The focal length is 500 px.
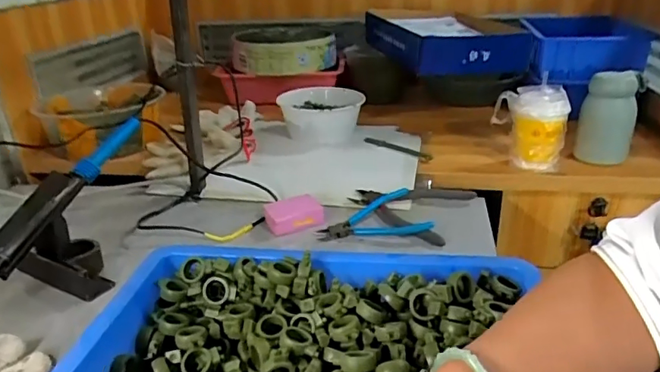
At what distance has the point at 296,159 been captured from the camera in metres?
0.881

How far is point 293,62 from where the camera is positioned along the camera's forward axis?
45.39 inches

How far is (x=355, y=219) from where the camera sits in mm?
685

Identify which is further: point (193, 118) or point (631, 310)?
point (193, 118)

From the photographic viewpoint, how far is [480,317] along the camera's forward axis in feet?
1.266

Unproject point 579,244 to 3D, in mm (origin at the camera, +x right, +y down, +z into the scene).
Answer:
(422, 98, 850)

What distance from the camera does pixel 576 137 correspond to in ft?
2.782

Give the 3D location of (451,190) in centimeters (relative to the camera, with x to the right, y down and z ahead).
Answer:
(18.8, 0.8, 78.2)

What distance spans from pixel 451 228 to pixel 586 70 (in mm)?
496

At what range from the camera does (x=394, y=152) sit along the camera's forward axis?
89.7cm

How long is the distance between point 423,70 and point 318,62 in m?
0.387

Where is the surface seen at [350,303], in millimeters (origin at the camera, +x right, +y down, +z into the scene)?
(17, 101, 432)

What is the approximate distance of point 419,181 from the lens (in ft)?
2.666

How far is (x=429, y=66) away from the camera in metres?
0.994

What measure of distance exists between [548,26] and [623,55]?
28.8cm

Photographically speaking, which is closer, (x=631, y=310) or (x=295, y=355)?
(x=631, y=310)

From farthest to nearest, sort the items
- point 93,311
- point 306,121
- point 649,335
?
point 306,121 > point 93,311 > point 649,335

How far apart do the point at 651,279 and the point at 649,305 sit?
0.069 ft

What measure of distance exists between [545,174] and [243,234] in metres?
0.490

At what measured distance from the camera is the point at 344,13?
142.7 centimetres

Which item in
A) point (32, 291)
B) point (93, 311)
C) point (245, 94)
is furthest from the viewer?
point (245, 94)

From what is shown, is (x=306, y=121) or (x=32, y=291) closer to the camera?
(x=32, y=291)

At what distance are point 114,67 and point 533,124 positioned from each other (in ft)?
3.340
